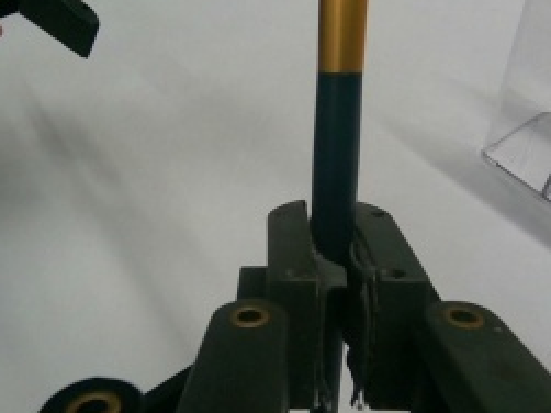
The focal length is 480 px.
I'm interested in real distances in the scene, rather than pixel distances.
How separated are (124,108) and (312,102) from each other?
0.133m

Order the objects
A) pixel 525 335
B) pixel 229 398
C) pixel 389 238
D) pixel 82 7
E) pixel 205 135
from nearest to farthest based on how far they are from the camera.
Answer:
pixel 229 398 → pixel 389 238 → pixel 525 335 → pixel 82 7 → pixel 205 135

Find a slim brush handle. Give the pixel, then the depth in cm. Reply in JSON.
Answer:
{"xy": [332, 157], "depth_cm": 8.5}

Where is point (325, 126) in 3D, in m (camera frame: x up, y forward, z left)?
(0.014, 0.084, -0.009)

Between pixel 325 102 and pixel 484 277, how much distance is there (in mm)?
176

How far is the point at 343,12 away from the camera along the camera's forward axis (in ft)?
0.248

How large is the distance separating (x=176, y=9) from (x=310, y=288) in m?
0.397

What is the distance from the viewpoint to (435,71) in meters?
0.324

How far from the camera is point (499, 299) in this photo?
0.216 m

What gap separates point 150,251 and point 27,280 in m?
0.068

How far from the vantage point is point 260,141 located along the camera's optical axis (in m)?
0.301

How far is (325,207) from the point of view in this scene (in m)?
0.089

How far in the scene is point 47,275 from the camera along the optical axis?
257mm

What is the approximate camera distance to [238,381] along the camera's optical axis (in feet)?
0.190

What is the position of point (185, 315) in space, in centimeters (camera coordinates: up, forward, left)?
(-5.3, 23.1, 4.4)

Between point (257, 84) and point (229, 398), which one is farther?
point (257, 84)

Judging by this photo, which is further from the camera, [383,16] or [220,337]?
[383,16]

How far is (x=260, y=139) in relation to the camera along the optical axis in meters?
0.302
